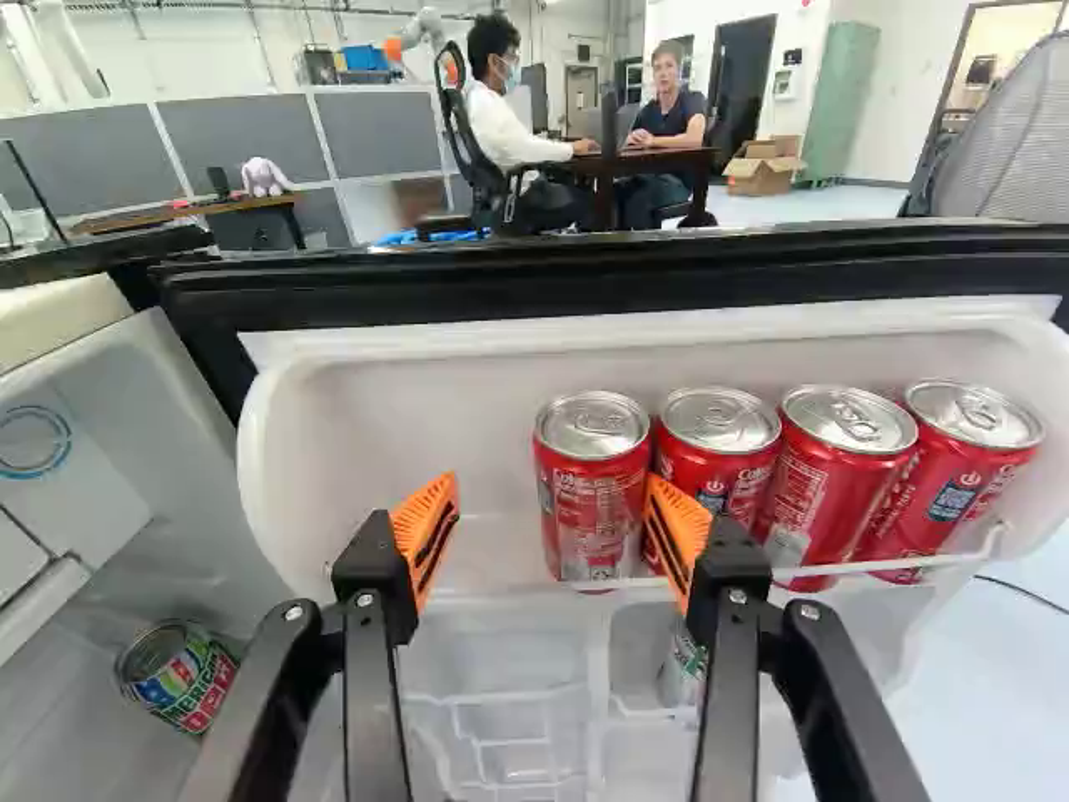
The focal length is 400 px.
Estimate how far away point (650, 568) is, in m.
0.218
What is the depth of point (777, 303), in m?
0.185
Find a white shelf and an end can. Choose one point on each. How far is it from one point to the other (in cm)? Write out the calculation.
White shelf: pixel (369, 411), depth ~ 21.2 cm
End can: pixel (593, 492), depth ~ 17.8 cm
Gap across the image ~ 12.1 cm
Depth gap = 21.2 - 17.8 = 3.4 cm
Distance = sqrt(gap across the image**2 + depth gap**2) = sqrt(12.1**2 + 3.4**2) = 12.6 cm
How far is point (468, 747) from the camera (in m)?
0.347
